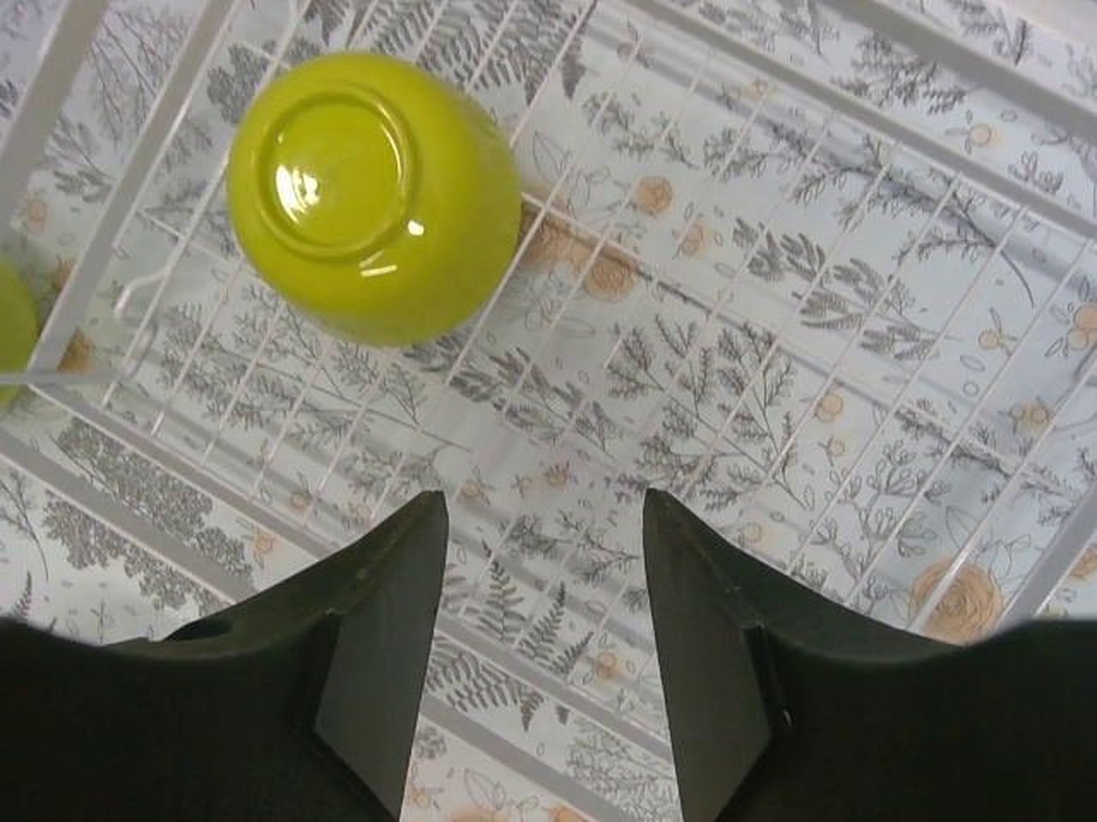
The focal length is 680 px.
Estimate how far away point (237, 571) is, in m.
0.344
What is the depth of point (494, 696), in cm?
33.4
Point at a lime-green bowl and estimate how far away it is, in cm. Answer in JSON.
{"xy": [374, 187], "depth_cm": 22.9}
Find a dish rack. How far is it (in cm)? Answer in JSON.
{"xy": [794, 303], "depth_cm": 30.6}
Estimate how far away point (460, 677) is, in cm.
33.5
